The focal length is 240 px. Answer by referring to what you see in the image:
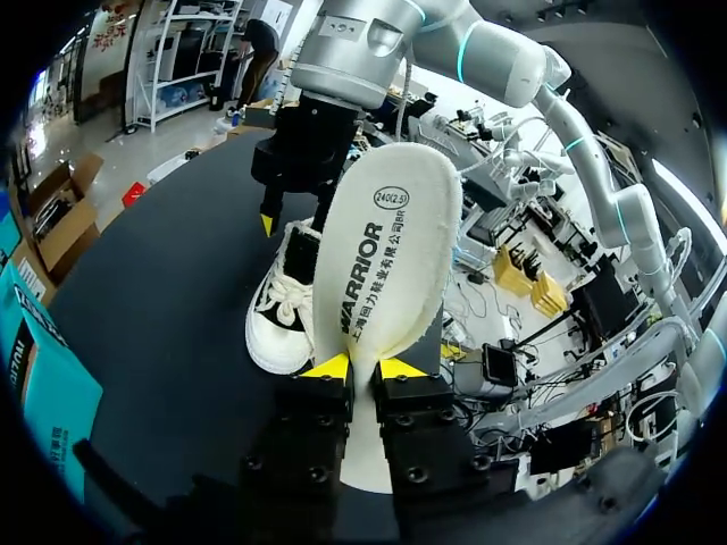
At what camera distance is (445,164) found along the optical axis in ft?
0.300

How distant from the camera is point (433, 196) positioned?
0.304 feet

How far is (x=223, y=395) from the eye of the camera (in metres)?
0.222

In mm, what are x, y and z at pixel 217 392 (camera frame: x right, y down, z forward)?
(-180, 152, 221)

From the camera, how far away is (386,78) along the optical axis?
0.550ft

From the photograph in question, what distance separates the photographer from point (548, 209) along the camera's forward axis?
196.6 cm

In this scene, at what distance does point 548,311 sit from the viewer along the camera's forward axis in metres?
2.169

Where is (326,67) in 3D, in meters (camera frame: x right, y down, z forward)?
(-0.032, -0.163, 0.144)

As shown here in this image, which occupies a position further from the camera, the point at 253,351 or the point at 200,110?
the point at 200,110

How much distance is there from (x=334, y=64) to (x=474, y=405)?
1.368 m

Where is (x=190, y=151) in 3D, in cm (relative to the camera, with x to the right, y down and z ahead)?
(-121.0, -79.6, 118.2)

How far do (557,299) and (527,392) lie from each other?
178.4cm

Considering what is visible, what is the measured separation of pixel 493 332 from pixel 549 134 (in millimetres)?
1648

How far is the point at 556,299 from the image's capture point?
6.757 ft

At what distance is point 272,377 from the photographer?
264mm

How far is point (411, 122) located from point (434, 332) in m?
1.884

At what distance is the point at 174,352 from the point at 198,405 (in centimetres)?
7.7

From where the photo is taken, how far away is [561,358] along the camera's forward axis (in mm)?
1869

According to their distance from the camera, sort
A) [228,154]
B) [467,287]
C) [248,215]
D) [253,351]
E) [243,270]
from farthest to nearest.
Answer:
[467,287]
[228,154]
[248,215]
[243,270]
[253,351]

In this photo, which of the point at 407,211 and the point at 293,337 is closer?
the point at 407,211

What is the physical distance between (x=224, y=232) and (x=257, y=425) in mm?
318

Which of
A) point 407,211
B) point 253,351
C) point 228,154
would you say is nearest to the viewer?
point 407,211

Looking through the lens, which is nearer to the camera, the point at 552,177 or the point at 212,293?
the point at 212,293
